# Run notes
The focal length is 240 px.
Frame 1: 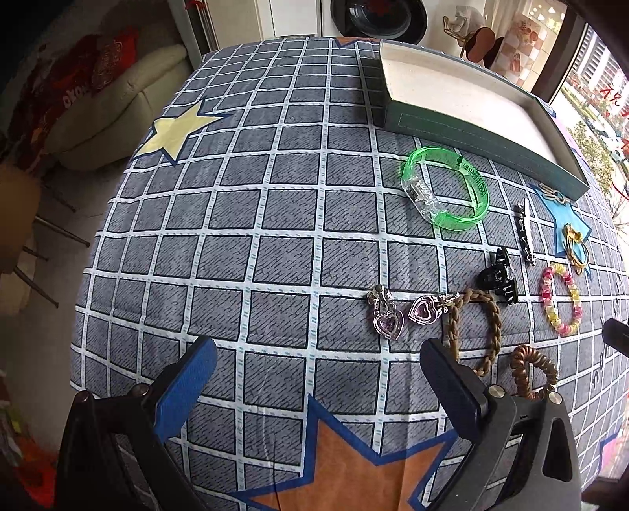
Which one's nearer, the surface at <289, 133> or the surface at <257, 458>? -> The surface at <257, 458>
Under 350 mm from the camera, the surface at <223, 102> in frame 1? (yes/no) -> Yes
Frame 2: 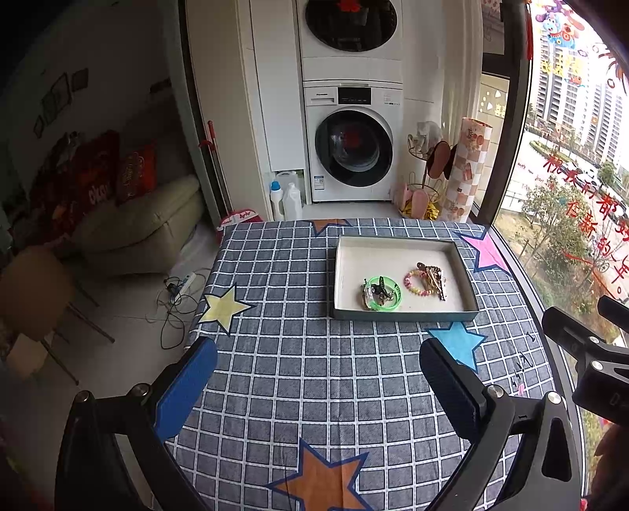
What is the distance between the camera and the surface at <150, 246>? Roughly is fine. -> 1026 mm
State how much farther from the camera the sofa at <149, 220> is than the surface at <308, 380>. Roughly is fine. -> 563 mm
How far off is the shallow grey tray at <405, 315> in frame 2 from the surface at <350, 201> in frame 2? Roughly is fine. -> 1424 mm
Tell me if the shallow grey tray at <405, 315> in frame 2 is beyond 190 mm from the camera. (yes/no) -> Yes
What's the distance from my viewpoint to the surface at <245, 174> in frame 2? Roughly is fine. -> 1199 mm
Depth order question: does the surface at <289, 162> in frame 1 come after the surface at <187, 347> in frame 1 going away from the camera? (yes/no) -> Yes
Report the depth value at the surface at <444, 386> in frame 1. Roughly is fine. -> 82 mm
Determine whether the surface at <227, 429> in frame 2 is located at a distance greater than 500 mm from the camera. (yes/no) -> No
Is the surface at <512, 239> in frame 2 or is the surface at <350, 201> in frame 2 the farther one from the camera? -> The surface at <350, 201> in frame 2
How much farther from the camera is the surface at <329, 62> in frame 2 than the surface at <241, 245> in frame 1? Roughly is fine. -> 826 mm
